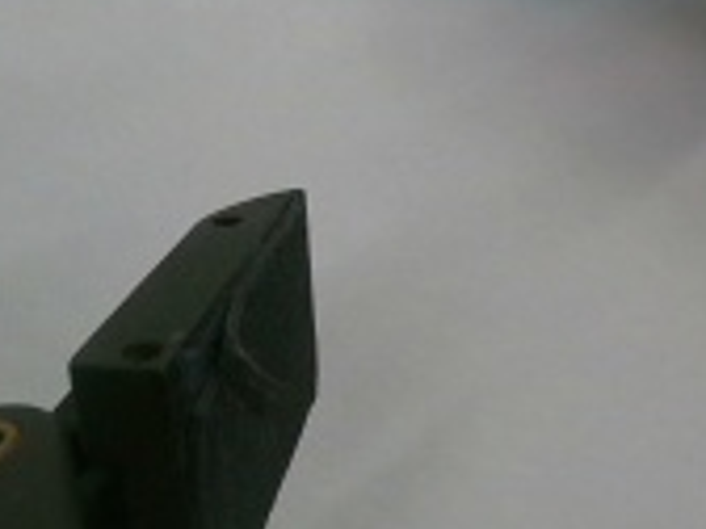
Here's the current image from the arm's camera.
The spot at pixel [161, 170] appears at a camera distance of 19.5 centimeters.
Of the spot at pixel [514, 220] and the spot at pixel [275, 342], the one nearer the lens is the spot at pixel [275, 342].
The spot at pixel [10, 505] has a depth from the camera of 6.5 centimeters.
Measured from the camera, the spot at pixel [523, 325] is 19.7 centimeters away.
